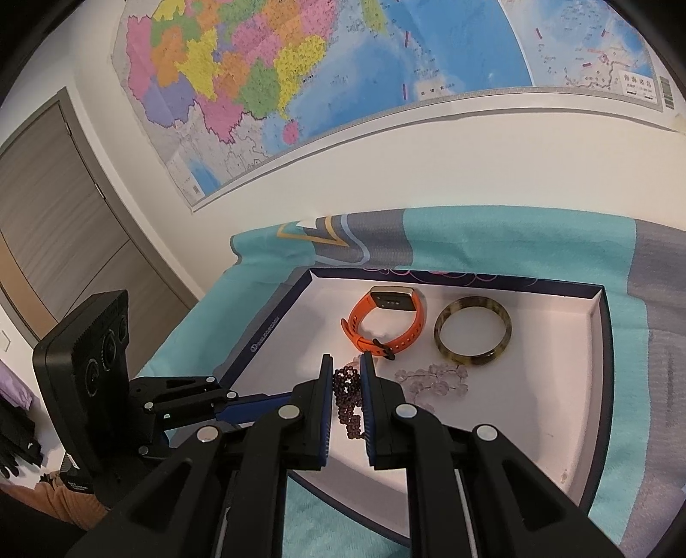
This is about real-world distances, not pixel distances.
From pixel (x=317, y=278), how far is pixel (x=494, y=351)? Approx. 0.210 metres
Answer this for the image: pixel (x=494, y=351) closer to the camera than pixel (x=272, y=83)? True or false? True
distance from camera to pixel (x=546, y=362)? Approx. 0.138 metres
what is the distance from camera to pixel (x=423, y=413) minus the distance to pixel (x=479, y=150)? Approx. -0.112 metres
